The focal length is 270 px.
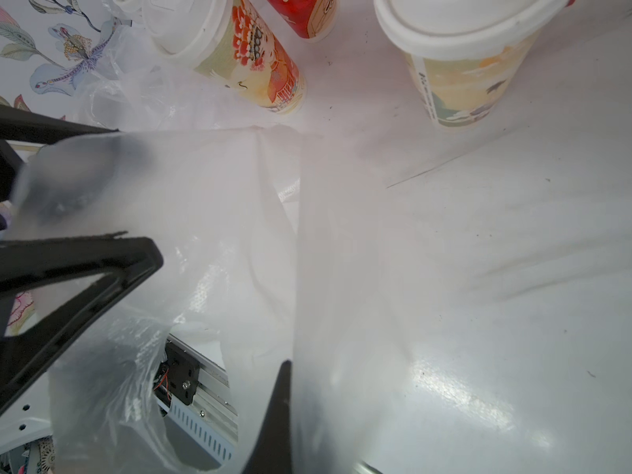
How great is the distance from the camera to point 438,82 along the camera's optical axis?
164mm

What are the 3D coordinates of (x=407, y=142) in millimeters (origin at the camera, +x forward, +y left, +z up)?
(290, -96, 95)

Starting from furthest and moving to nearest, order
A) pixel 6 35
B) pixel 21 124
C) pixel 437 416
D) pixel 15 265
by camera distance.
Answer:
pixel 6 35 → pixel 437 416 → pixel 21 124 → pixel 15 265

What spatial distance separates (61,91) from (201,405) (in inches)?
24.96

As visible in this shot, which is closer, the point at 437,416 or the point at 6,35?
the point at 437,416

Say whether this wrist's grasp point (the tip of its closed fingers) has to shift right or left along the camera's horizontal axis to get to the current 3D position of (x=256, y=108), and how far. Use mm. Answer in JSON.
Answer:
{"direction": "left", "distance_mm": 80}

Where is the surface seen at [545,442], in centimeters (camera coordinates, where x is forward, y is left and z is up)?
(24.7, -19.0, -16.1)

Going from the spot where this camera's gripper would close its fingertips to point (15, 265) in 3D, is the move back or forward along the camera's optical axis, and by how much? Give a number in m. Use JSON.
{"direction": "back", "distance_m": 0.035}

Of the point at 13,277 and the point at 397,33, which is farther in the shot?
the point at 397,33

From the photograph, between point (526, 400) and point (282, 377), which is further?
point (526, 400)

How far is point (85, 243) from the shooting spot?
7.5 cm

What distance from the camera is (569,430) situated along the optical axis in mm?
240

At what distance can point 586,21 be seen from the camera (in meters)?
0.23

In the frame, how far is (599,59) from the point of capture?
22.9 centimetres

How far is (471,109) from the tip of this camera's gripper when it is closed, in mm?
216

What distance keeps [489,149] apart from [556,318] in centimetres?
14.5

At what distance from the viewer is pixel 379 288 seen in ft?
0.99

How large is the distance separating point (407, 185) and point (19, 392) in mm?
301

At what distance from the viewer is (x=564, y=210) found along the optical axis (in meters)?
0.24

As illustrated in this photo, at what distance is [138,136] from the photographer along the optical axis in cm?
13.3

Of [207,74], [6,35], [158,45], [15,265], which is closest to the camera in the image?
[15,265]

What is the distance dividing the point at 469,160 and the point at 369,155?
9.8 centimetres

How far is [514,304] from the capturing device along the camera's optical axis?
0.833 feet

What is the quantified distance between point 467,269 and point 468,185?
0.248 feet

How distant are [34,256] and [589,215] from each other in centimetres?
34.0

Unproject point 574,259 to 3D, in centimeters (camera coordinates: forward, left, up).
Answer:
(23.7, -21.0, -1.7)

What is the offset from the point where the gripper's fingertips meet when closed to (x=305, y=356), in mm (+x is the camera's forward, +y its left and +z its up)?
(223, 6, -84)
